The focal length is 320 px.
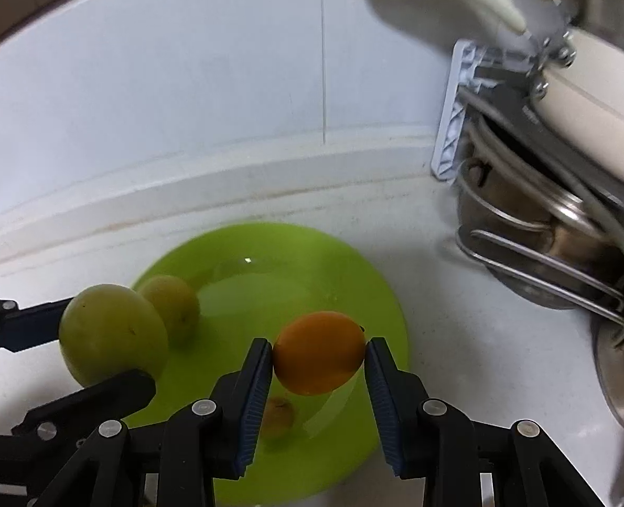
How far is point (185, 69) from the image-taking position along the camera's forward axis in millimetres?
235

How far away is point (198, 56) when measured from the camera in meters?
0.228

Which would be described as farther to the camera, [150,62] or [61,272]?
[61,272]

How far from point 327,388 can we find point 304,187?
25.6 centimetres

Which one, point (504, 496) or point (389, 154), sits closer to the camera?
point (504, 496)

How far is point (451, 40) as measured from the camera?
0.249m

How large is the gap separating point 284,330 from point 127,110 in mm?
261

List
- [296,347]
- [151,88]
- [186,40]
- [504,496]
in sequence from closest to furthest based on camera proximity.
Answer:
[504,496], [296,347], [186,40], [151,88]

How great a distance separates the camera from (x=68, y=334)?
0.100 m

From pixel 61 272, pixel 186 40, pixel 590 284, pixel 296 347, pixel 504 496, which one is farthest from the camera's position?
pixel 61 272

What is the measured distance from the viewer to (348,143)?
321 millimetres

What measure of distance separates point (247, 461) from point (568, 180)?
22.8cm

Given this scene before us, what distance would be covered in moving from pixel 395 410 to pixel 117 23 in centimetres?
31.7

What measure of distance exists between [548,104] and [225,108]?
276mm

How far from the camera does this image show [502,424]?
17.6 cm

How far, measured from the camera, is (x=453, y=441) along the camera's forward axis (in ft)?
0.201

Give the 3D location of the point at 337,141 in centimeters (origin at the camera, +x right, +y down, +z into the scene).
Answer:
(2.6, -11.6, 32.0)

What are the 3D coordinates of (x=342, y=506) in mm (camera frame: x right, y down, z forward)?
(18, 154, 151)

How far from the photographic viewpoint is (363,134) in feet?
1.054

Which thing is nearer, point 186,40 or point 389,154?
point 186,40

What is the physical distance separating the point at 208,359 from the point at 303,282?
0.097 metres

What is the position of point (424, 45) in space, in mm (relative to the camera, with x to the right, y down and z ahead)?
(108, -203, 253)

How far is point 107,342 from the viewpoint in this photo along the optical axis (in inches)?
4.05
